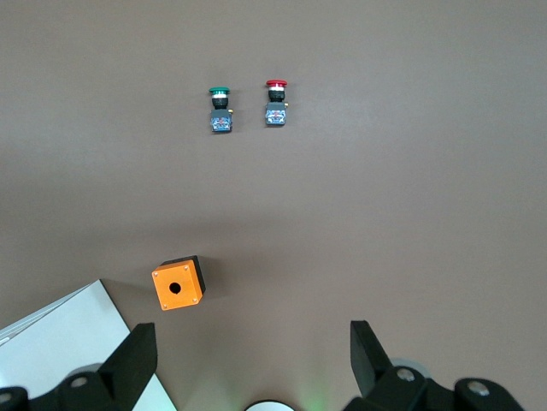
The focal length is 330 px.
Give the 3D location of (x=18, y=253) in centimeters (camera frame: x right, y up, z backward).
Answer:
(-53.5, -9.8, -68.2)

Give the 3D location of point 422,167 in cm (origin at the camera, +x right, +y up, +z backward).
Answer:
(28.1, 7.5, -63.1)

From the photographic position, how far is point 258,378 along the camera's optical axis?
2.330 feet

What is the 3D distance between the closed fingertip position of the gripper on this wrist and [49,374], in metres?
0.473

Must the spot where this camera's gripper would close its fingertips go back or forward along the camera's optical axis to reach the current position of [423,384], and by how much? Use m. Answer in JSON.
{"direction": "back", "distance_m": 0.064}

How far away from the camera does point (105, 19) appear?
23.87 inches

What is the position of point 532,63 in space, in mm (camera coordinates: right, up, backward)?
(467, 259, -595)

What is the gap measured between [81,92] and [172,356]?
0.568 metres

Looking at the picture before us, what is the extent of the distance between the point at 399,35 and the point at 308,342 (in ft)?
2.040

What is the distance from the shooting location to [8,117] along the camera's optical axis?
640 mm

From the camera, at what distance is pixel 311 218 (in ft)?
2.140

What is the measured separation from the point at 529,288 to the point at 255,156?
610mm

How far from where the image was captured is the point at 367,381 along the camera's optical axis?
12.5 cm

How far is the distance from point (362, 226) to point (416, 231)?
0.107 meters

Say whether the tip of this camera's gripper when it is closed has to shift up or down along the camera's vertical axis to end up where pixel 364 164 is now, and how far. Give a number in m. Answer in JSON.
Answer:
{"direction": "up", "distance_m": 0.140}

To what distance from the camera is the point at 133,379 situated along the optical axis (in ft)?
0.412

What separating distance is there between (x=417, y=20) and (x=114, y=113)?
589 mm

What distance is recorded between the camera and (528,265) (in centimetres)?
65.4

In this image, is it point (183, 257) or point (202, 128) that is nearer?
point (202, 128)

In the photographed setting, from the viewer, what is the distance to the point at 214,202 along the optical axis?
0.654m

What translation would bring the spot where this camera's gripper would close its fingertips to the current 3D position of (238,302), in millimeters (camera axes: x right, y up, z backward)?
(-67, -138, -521)

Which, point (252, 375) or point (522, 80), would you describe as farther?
point (252, 375)

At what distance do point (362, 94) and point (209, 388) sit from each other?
685 millimetres

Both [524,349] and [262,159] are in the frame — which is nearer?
[262,159]

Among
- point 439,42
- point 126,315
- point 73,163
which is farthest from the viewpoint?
point 126,315

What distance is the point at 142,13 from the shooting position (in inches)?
23.72

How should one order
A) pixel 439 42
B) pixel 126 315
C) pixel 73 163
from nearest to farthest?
pixel 439 42 → pixel 73 163 → pixel 126 315
